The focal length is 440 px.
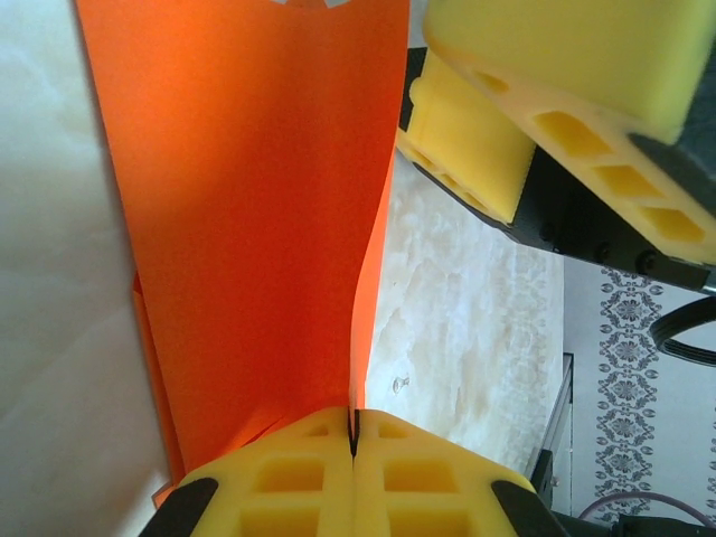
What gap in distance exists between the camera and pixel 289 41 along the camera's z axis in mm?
107

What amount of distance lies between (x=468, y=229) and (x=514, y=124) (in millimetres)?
109

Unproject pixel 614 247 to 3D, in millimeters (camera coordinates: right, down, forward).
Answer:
(73, -7, 121)

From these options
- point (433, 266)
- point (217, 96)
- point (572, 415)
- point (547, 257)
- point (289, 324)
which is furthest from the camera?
point (572, 415)

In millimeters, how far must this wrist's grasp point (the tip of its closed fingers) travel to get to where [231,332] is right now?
36

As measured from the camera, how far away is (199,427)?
95 mm

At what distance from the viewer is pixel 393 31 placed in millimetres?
120

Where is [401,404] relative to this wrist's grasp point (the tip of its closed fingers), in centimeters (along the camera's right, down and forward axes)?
(2.0, 1.9, 8.5)

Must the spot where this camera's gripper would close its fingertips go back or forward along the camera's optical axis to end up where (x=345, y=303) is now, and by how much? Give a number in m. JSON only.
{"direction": "forward", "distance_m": 0.031}

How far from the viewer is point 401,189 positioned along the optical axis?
17.1 centimetres

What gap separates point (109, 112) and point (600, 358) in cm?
68.9

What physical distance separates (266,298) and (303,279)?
12mm

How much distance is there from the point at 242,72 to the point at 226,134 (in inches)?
0.59

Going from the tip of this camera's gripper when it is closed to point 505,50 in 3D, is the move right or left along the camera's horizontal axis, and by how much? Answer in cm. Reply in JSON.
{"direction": "right", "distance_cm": 2.0}

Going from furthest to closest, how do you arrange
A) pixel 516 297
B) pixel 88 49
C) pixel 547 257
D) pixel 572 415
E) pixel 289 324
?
pixel 572 415, pixel 547 257, pixel 516 297, pixel 289 324, pixel 88 49

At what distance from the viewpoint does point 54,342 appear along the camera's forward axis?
0.234 feet

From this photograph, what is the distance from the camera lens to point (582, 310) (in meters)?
0.613

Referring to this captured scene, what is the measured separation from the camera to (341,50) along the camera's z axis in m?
0.117

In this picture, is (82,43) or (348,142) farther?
(348,142)

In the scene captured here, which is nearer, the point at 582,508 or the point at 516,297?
the point at 516,297

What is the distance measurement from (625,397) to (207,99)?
703 mm

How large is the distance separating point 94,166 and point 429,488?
0.079 meters

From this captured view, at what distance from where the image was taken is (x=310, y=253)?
11.7 cm

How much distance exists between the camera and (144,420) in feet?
0.280

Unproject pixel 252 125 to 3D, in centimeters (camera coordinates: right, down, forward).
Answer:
(-2.3, -3.4, 10.2)

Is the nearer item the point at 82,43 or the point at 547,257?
the point at 82,43

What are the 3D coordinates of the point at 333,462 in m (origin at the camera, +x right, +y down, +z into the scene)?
(-0.003, 0.030, 0.069)
